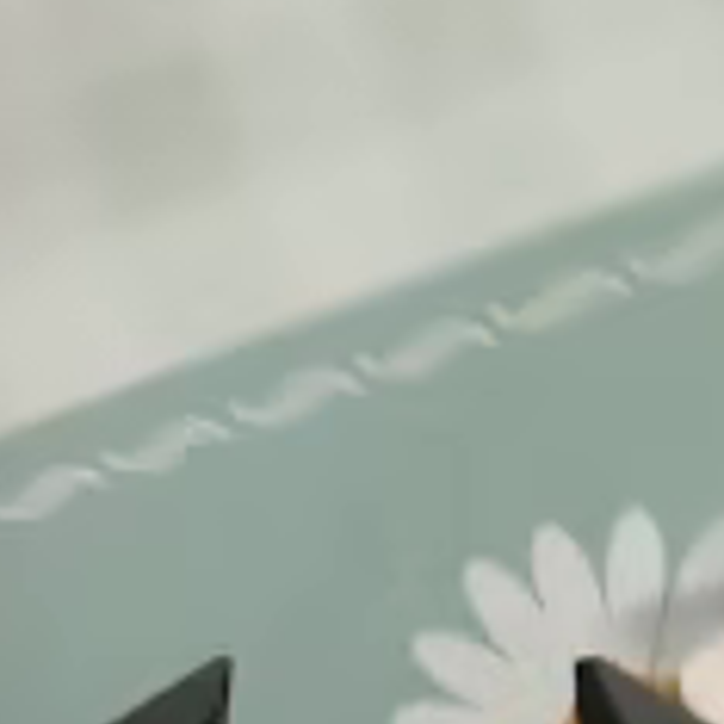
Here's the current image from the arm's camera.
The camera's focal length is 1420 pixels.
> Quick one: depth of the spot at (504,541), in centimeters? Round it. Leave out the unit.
36
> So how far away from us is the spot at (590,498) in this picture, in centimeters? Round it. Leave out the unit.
35
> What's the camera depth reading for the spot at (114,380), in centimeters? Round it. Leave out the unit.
38
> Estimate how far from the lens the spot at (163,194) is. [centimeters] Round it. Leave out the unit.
38
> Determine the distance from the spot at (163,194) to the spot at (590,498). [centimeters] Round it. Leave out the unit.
14
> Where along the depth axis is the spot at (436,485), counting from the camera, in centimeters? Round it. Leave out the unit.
36
